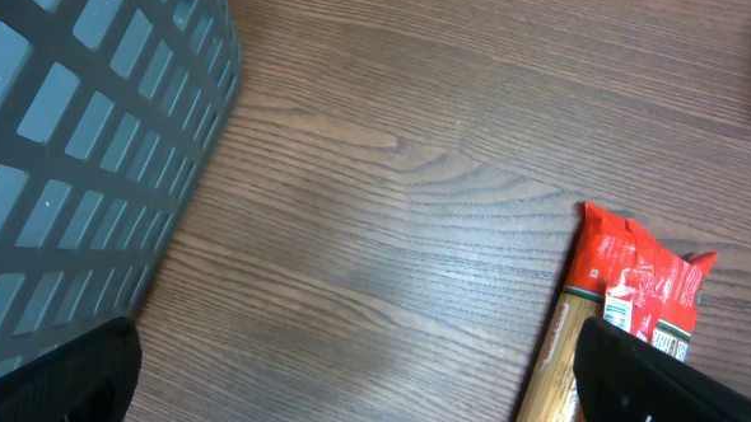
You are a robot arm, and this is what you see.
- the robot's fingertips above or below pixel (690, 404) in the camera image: Above.
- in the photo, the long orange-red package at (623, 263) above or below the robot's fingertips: Above.
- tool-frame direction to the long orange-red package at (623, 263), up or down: Down.
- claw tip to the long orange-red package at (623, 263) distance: 0.254 metres.
